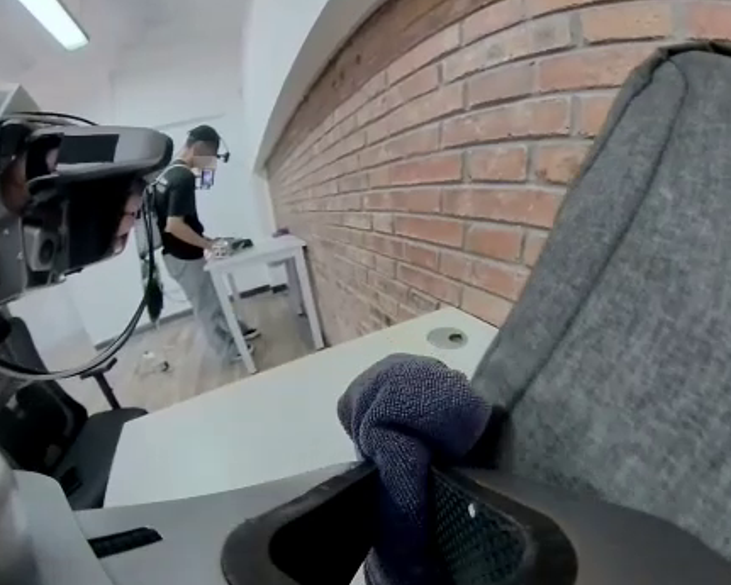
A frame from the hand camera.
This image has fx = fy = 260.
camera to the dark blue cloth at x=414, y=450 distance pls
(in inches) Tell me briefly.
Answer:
Roughly 3.4 in from the viewpoint.
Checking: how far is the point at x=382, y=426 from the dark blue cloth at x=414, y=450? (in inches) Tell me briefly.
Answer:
About 0.6 in, straight-line.
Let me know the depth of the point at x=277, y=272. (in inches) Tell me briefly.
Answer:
Maybe 120.5 in.
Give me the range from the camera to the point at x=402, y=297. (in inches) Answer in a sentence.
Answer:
It's 26.9 in away.
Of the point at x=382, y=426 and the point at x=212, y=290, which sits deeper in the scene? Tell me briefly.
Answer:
Looks like the point at x=212, y=290.
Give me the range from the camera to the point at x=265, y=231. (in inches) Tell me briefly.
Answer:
118.2 in from the camera.
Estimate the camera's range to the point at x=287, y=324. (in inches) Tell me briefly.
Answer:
89.9 in, roughly.
